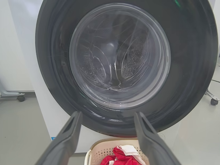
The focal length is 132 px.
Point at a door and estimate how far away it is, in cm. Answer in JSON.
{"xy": [193, 53], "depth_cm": 30.1}
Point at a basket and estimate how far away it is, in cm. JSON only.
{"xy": [99, 152], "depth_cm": 53.2}
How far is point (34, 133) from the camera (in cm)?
76.6
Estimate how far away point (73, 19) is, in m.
0.350
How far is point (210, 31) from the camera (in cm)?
24.9
